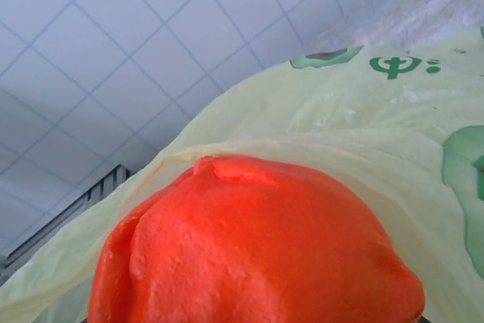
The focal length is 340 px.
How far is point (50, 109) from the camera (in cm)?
46.6
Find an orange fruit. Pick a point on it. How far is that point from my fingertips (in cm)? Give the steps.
Where the fingertips would meet: pixel (252, 304), depth ≈ 9.5 cm
Orange fruit: pixel (254, 275), depth ≈ 5.9 cm
Ahead = object depth − fingertip depth = 5.9 − 9.5 = -3.6 cm
Right of the fingertips ≈ 0.0 cm
Down from the fingertips ≈ -1.8 cm
Distance = √(ahead² + right² + down²) = √((-3.6)² + 0.0² + (-1.8)²) = 4.0 cm
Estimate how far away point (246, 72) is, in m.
0.51
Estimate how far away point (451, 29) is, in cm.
32.5
